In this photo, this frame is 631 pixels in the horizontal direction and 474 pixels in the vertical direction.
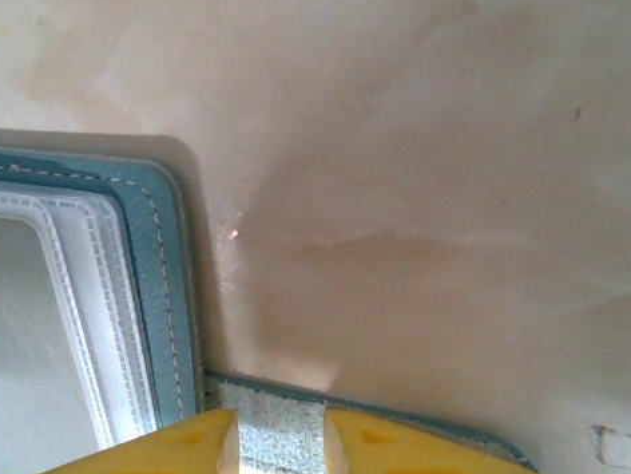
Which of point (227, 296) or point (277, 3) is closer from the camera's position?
point (277, 3)

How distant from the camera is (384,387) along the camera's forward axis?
0.087 m

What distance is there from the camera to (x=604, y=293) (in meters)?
0.070

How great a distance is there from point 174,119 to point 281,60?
0.019m

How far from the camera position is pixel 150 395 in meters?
0.092

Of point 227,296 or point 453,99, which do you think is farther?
point 227,296

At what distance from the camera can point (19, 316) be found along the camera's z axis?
0.091 metres

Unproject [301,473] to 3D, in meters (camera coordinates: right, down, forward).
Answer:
(-0.003, 0.046, 0.102)

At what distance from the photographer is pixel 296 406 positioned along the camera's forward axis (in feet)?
0.308

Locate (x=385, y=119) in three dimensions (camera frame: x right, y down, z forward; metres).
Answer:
(0.009, -0.015, 0.067)

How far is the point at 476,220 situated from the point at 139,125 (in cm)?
4.9

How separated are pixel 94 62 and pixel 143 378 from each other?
53 mm

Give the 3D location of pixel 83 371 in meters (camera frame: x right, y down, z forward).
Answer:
(-0.042, 0.024, 0.093)

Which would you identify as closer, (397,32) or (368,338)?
(397,32)

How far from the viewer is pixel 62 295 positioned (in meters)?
0.086

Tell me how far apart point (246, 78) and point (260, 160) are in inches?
0.44

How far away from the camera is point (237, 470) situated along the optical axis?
9.0cm

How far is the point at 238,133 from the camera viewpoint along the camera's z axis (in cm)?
7.3

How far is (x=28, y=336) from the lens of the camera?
9.2 cm

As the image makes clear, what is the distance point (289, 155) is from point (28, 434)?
0.084 meters
